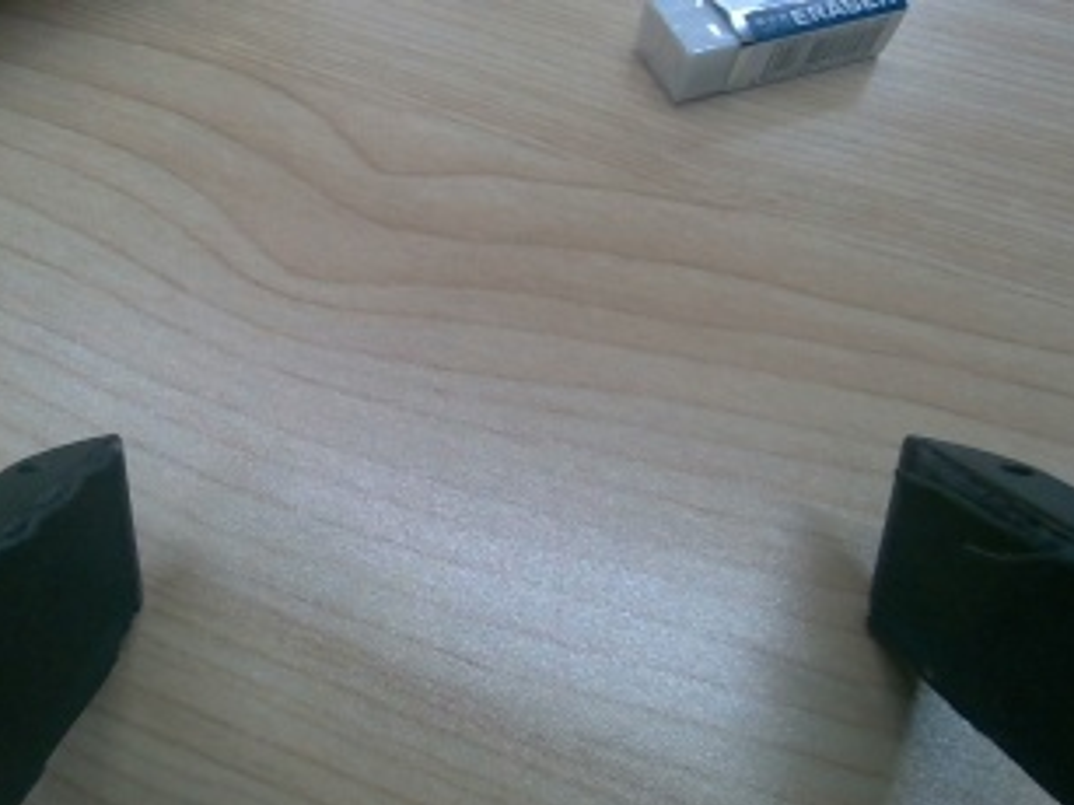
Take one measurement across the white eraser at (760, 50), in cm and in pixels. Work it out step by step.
Physical size: about 4.5 cm
Edge pixels: (638, 50), (879, 50)
Size in pixels = 879 - 638 = 241 px
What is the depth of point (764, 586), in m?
0.097
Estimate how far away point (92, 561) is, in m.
0.075
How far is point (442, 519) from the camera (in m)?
0.101
